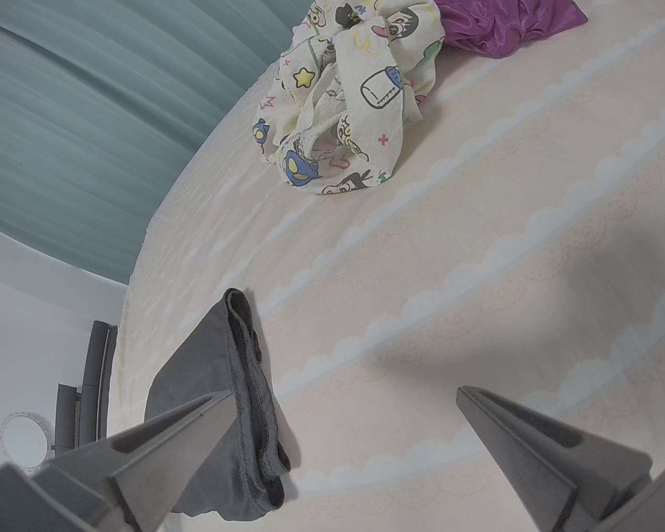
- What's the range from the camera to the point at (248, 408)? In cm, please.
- 17.4 cm.
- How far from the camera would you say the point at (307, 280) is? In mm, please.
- 206 mm.
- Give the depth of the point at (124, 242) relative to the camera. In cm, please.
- 172.7 cm.
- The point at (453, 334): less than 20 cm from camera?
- Yes.
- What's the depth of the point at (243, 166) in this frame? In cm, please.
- 42.9 cm.
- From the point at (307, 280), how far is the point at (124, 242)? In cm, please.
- 235.6 cm.
